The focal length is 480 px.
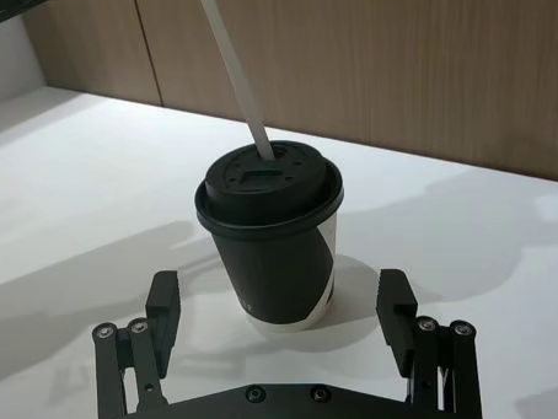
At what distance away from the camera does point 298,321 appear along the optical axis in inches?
12.10

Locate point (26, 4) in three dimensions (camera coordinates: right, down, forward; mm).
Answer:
(-114, -92, 204)

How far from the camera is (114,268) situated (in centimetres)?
39.7

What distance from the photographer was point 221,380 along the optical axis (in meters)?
0.292

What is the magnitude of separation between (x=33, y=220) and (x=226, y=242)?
307 millimetres

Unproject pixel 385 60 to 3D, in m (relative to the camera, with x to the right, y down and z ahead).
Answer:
(0.100, -0.141, 0.453)

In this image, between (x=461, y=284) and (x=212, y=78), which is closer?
(x=461, y=284)

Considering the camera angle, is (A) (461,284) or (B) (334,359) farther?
(A) (461,284)

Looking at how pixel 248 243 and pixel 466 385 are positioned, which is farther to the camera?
pixel 248 243

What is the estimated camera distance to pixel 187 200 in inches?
18.61

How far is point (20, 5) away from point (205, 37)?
1.312 feet

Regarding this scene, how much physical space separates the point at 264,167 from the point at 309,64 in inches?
10.32

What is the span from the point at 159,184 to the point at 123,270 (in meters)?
0.139

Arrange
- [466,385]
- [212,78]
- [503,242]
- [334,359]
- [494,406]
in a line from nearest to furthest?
[466,385] → [494,406] → [334,359] → [503,242] → [212,78]

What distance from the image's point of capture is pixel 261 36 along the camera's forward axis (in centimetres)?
52.7

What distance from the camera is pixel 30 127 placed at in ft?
2.380

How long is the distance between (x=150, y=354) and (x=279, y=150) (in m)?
0.182

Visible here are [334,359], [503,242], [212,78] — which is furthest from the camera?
[212,78]

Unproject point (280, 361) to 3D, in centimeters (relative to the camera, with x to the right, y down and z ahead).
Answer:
(0.1, 9.1, 29.8)

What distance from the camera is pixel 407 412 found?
4.48 inches

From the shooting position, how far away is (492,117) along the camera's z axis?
1.384ft

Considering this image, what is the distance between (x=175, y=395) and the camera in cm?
28.9

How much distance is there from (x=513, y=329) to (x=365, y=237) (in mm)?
125
